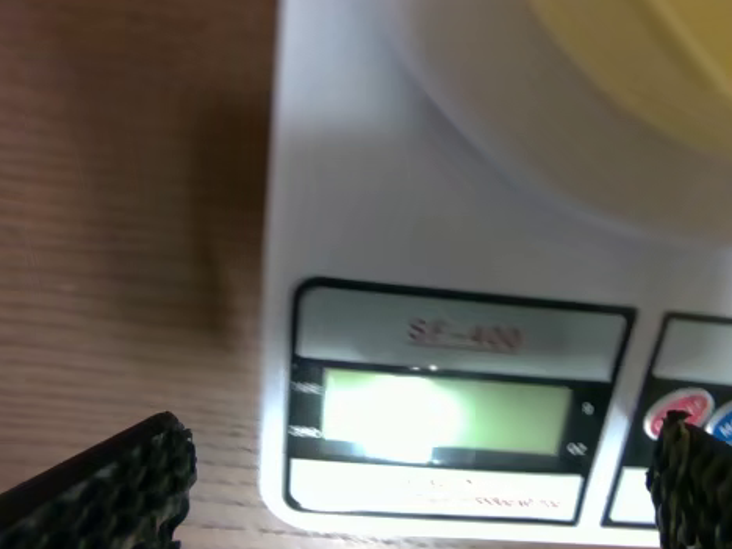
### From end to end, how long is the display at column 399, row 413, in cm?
Roughly 5.1 cm.

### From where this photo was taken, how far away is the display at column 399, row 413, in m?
I'd estimate 0.106 m.

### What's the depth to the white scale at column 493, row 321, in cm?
Looks like 10.0 cm.

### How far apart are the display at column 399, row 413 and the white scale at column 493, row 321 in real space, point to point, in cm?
I'd say 2.8 cm.

